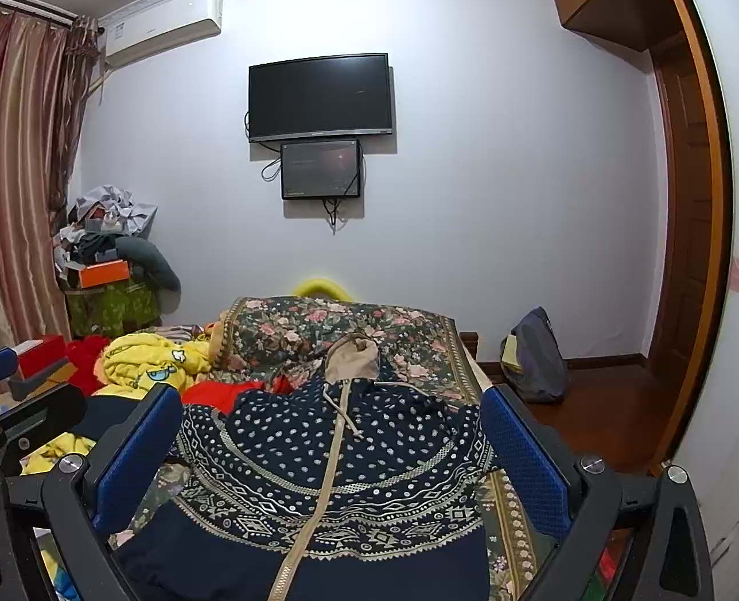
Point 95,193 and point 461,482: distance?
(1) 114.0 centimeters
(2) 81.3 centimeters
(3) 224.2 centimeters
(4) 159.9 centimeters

(3) 224.2 centimeters

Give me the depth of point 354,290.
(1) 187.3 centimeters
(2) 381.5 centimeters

(1) 187.3 centimeters

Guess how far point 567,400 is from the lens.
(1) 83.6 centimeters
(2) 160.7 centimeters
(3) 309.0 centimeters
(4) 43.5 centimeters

(2) 160.7 centimeters

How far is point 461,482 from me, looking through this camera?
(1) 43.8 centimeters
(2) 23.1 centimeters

(1) 43.8 centimeters

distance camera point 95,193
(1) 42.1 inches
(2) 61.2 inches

(2) 61.2 inches

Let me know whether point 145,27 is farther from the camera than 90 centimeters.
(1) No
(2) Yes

(2) Yes

